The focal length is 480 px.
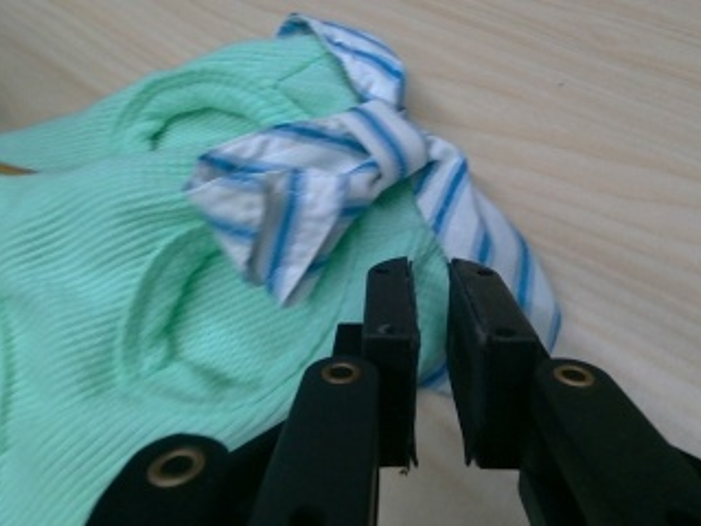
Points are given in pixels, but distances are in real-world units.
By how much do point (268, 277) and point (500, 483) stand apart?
0.252 ft

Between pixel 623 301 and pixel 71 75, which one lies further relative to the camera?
pixel 71 75

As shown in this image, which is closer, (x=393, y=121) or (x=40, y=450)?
(x=40, y=450)

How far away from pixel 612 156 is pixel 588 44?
5.7 centimetres

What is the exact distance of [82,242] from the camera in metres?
0.12

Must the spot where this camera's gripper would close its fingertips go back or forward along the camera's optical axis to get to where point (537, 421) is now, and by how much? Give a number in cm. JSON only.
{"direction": "back", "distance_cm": 4.6}

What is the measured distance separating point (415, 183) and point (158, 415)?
0.08 m

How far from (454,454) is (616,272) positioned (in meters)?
0.07

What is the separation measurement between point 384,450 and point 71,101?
0.656 feet

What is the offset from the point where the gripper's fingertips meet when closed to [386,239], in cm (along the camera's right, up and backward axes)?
(-0.7, 1.2, -0.8)

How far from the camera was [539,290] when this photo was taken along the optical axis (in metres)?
0.12

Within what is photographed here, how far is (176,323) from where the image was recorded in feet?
0.40

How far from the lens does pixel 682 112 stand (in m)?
0.16

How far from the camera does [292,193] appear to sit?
108 millimetres

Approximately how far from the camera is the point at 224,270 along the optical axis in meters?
0.12

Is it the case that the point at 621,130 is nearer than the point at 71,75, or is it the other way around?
the point at 621,130

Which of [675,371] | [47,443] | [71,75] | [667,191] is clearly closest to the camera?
[47,443]

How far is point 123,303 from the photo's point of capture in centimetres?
11.3

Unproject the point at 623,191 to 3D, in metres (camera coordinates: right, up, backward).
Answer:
(0.089, 0.023, -0.150)

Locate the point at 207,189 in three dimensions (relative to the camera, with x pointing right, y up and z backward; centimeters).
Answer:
(-3.1, 1.6, -10.4)

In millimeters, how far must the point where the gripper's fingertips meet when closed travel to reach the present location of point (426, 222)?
18

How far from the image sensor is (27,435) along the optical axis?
4.33 inches

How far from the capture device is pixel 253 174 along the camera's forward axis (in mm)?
108

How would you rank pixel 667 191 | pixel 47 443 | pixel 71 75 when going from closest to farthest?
1. pixel 47 443
2. pixel 667 191
3. pixel 71 75

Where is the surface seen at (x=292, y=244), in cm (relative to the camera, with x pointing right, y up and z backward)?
(-1.3, 0.4, -10.7)

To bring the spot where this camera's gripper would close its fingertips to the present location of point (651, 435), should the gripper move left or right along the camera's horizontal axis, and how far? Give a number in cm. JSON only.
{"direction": "right", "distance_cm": 2.0}

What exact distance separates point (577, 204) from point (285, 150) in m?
0.10
